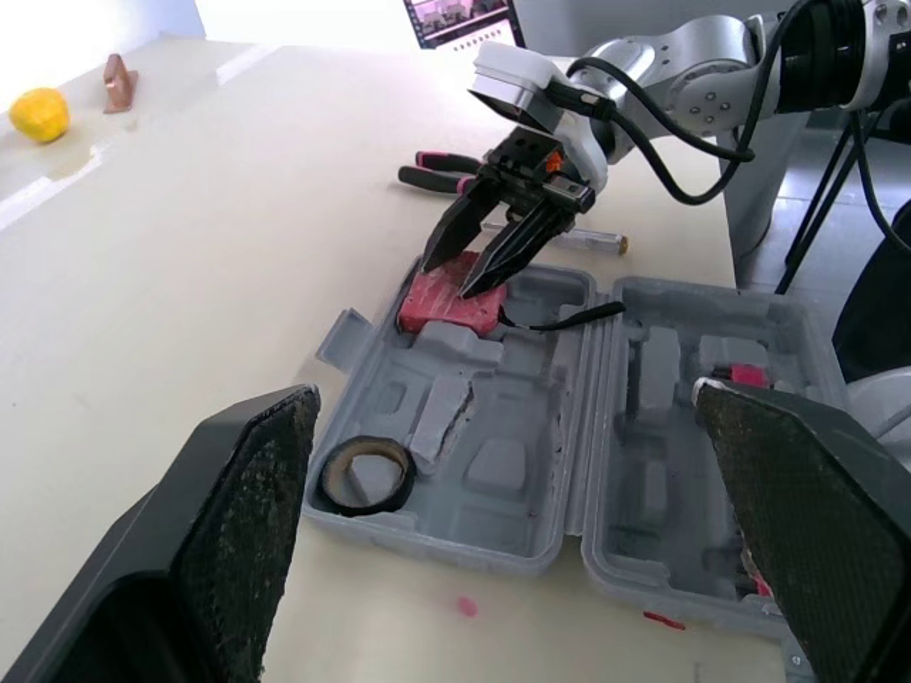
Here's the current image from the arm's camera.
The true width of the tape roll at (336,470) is 4.3 cm.
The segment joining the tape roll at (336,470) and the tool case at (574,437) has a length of 10.8 cm.
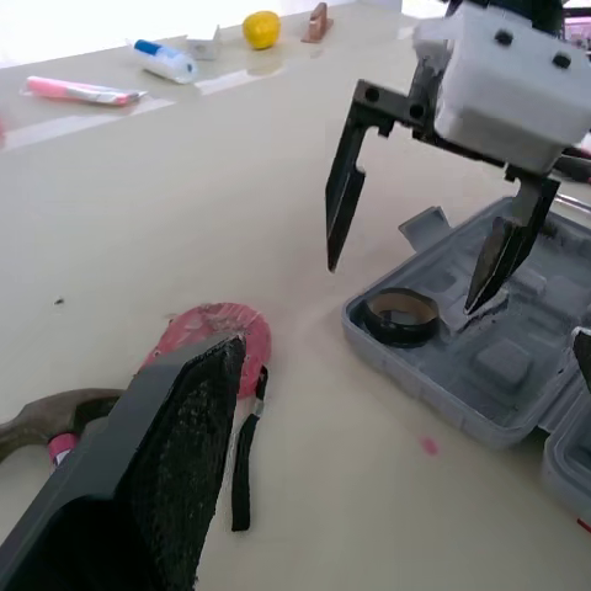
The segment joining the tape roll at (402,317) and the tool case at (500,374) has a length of 6.1 cm.
